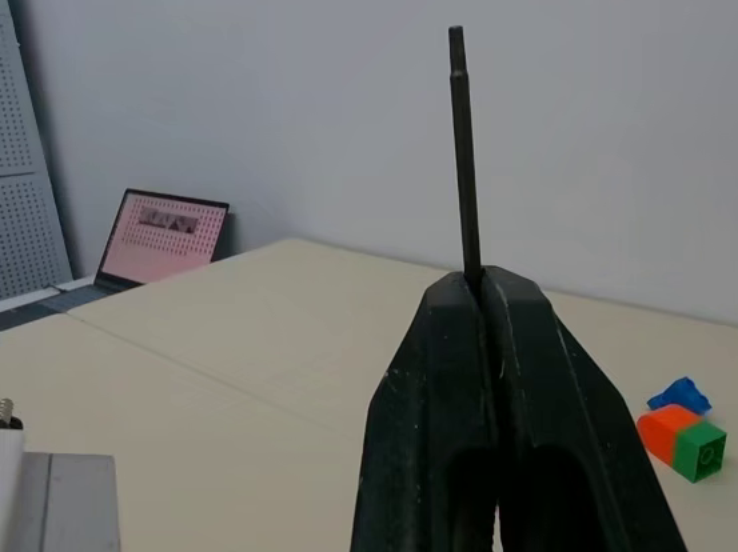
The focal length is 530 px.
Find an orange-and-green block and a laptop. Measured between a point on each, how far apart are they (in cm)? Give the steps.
Orange-and-green block: pixel (677, 436), depth ≈ 36.3 cm
Laptop: pixel (164, 236), depth ≈ 99.6 cm
Offset in the image plane ≈ 67.9 cm
Depth offset = 99.6 − 36.3 = 63.3 cm
Straight-line distance = √(offset in the image plane² + depth offset²) = √(67.9² + 63.3²) = 92.8 cm
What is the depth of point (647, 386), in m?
0.467
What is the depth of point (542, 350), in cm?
6.9
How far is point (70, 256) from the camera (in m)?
1.306
